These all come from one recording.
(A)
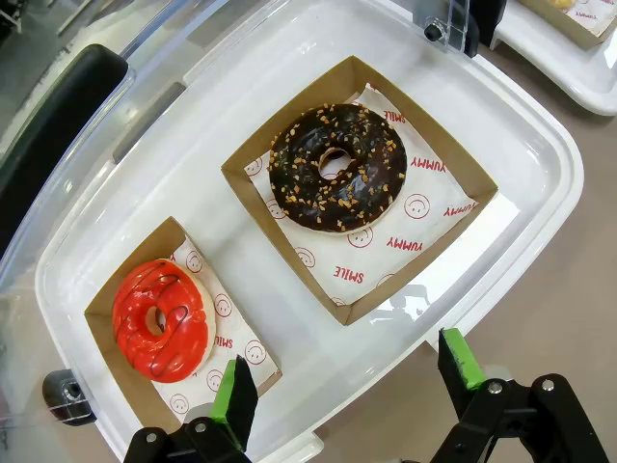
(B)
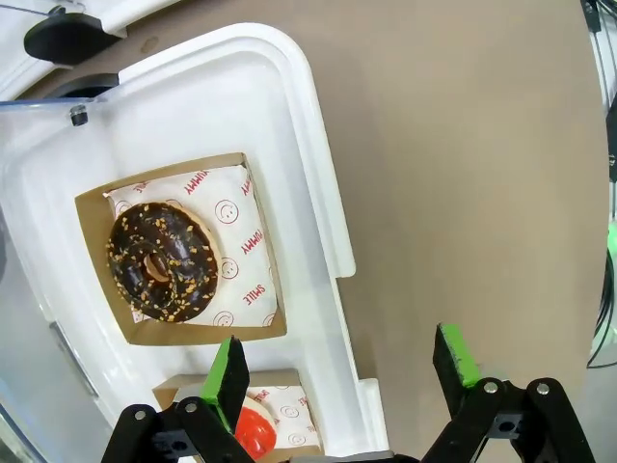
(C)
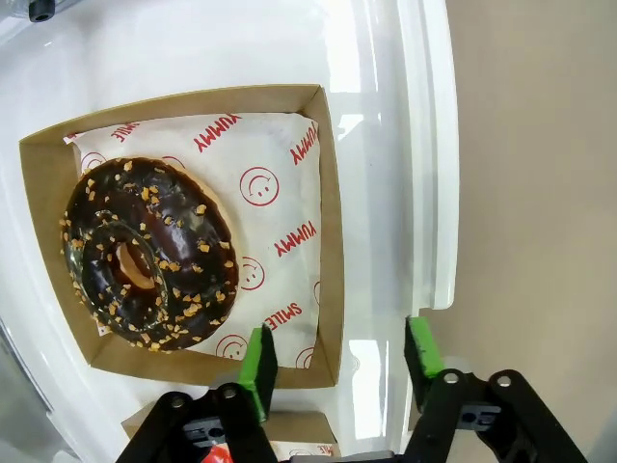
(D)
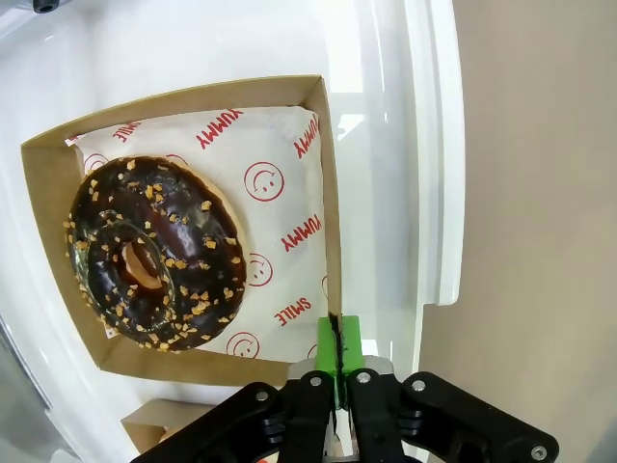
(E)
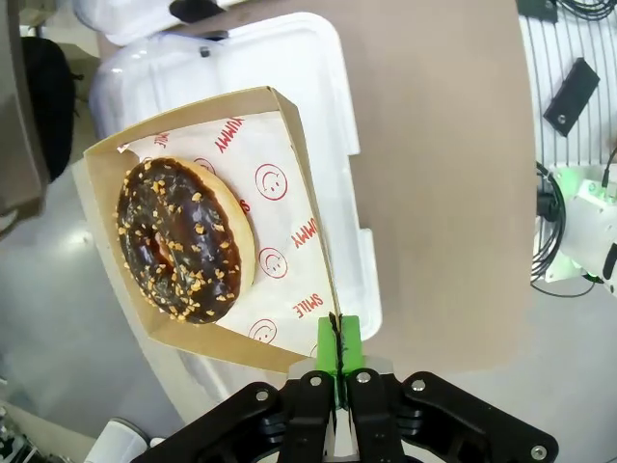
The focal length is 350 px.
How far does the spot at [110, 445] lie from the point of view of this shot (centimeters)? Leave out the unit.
210.2
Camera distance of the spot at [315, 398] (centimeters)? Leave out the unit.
9.3
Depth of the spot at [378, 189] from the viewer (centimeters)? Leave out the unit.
44.8
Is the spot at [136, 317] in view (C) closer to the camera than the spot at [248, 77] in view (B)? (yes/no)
yes
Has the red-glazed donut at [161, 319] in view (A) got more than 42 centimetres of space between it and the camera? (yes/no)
no
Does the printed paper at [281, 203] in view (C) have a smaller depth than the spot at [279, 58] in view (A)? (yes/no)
yes
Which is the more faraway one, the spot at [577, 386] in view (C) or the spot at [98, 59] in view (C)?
spot at [577, 386] in view (C)
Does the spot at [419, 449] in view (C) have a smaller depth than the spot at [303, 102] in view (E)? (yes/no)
yes
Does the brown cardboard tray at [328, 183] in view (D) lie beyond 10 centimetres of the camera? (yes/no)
yes
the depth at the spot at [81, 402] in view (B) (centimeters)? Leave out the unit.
28.6
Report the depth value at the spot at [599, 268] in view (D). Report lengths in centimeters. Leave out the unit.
16.8
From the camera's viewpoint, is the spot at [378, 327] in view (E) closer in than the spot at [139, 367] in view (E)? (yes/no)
yes
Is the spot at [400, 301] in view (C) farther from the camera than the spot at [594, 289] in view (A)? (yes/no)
no
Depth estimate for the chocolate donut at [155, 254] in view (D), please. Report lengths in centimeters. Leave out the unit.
13.0
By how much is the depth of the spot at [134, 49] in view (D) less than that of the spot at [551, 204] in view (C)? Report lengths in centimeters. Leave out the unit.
2.6
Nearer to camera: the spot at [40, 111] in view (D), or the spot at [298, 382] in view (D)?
spot at [298, 382] in view (D)
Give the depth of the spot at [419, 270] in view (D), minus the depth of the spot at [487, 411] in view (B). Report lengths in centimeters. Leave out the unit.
7.1
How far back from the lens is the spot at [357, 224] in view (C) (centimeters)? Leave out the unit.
15.8
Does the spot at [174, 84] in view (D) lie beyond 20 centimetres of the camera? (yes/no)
no
